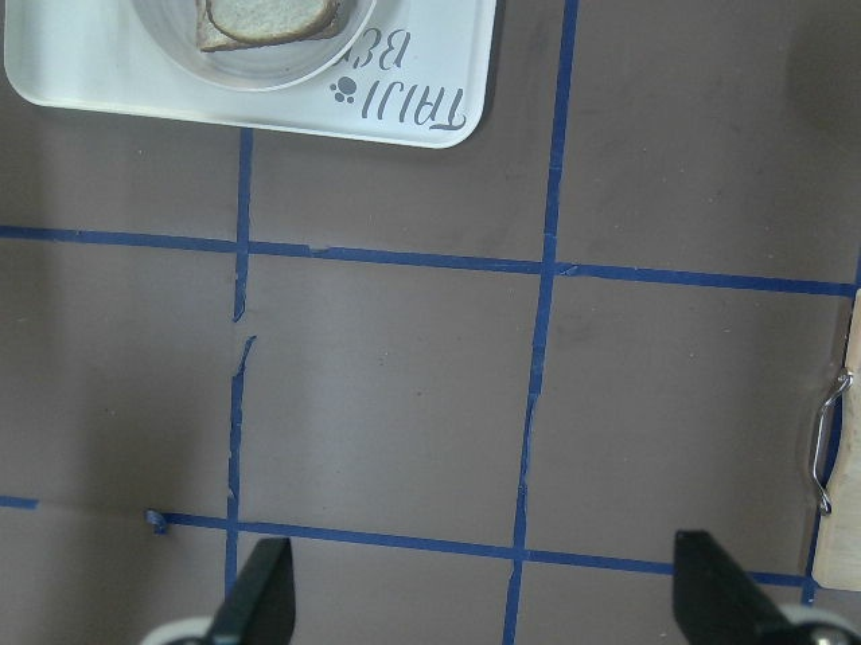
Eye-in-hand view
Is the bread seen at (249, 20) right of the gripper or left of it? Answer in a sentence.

To grasp the bread seen at (249, 20), the jaws have to slide left.

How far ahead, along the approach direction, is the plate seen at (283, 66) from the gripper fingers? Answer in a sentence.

The fingertips would draw even with the plate seen at (283, 66) after a forward move of 34.6cm.

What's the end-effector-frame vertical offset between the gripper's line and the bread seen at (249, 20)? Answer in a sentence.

Looking through the wrist camera, the vertical separation between the gripper's forward line and the bread seen at (249, 20) is 24.8cm up.

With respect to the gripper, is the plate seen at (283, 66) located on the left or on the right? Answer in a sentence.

The plate seen at (283, 66) is positioned to the gripper's left.

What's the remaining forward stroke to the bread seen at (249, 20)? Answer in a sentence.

Along the gripper's pointing direction, the bread seen at (249, 20) lies ahead of the fingertips by 31.0cm.

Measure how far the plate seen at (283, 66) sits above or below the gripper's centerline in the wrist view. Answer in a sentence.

The end-effector-frame vertical offset from the gripper line to the plate seen at (283, 66) comes out to 22.7cm up.

